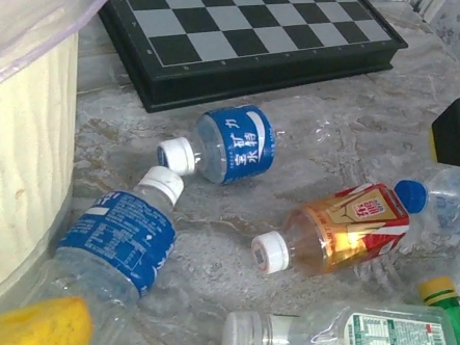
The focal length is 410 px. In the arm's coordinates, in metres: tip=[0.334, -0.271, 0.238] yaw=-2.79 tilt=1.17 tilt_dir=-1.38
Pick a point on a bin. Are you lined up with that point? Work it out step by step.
Bin: pixel (6, 177)
Going straight down, the gripper lands: below the picture
Offset right in the picture ≈ -0.096 m
Offset up in the picture ≈ 0.066 m
Picture right, in the arm's axes = (cos(yaw), sin(yaw)) = (cos(-2.79), sin(-2.79)) = (-0.939, -0.344)
Picture up, in the arm's axes = (-sin(yaw), cos(yaw)) = (0.344, -0.939)
Move = offset right × picture right + offset up × picture up = -0.096 × (-0.939, -0.344) + 0.066 × (0.344, -0.939) = (0.113, -0.029) m
Goal = tip + move = (0.334, -0.271) + (0.113, -0.029) = (0.447, -0.300) m
Length of the move = √(0.113² + (-0.029)²) = 0.117 m
Lined up (within 0.02 m)? 0.117 ≥ 0.02, so no
